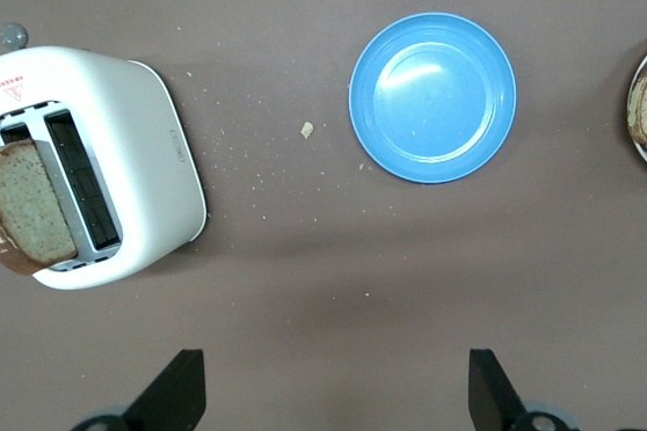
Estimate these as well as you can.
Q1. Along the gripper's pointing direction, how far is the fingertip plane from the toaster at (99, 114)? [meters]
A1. 0.243 m along the approach axis.

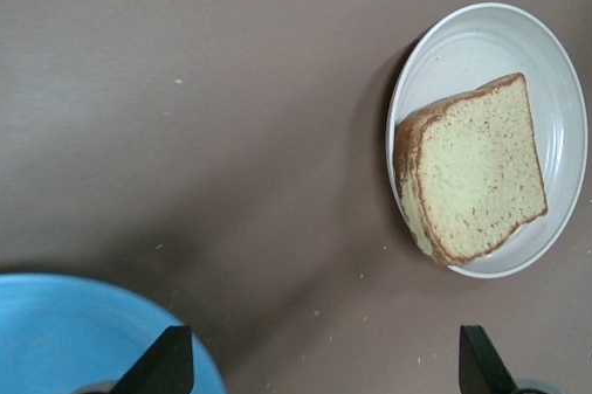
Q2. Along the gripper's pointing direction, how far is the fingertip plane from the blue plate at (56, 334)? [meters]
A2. 0.044 m along the approach axis.

